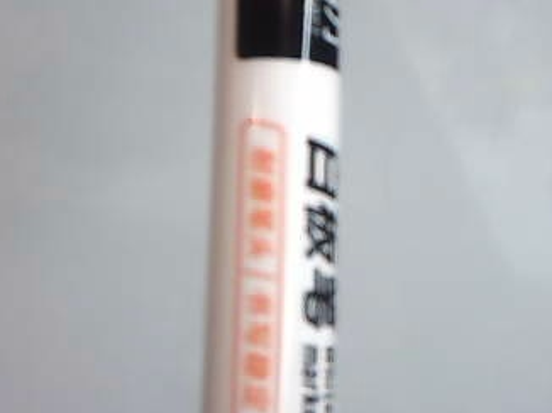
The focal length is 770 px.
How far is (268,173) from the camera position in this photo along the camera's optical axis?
87mm

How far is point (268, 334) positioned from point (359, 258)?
60.6 centimetres

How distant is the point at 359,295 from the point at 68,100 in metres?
0.302

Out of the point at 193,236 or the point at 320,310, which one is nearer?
the point at 320,310

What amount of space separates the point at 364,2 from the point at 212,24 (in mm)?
121

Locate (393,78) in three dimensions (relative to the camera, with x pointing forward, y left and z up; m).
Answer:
(0.615, -0.095, 0.104)

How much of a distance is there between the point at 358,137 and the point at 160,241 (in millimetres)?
199

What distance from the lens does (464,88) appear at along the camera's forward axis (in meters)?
0.614

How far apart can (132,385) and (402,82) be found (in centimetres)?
38.8

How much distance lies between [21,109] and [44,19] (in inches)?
3.10

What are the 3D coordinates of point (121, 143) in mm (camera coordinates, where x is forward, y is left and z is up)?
(655, 128, 53)

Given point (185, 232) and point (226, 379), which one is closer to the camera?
point (226, 379)

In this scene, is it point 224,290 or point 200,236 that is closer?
point 224,290

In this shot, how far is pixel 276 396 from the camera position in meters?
0.086

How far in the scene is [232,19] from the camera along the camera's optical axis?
9.0 cm

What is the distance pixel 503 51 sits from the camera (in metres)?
0.599

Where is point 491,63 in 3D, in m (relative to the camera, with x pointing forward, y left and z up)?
(0.604, -0.174, 0.115)

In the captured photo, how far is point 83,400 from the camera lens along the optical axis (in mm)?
771

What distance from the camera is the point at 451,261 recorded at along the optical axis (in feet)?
2.240

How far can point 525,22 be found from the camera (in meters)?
0.588

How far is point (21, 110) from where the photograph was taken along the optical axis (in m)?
0.648
